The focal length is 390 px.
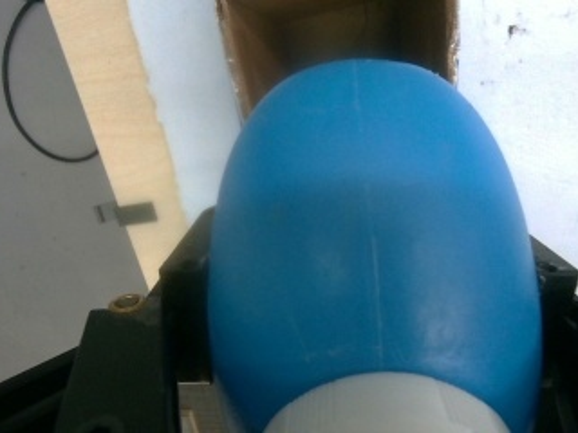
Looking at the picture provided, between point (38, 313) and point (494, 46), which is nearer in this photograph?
point (494, 46)

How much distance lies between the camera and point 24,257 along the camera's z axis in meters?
1.294

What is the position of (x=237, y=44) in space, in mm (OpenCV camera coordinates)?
(-23, -78, 178)

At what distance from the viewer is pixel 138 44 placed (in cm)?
35.3

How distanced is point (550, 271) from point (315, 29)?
289mm

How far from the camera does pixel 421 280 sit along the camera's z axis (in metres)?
0.062

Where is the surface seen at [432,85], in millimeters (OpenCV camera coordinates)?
(31, -28, 82)

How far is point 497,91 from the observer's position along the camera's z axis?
311mm

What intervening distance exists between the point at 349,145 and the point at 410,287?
0.028 meters

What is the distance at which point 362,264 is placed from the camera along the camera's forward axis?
64 millimetres

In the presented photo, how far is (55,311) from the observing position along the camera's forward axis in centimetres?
135.8

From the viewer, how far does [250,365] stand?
6.6cm

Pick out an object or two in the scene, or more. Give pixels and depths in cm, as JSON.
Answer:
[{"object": "bottle", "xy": [369, 224], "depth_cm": 6.6}]

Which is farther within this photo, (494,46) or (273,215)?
(494,46)

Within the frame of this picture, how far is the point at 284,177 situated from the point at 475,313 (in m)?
0.040

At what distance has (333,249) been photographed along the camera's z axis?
2.58 inches

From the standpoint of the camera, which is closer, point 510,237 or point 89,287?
point 510,237

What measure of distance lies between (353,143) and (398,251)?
2.2cm
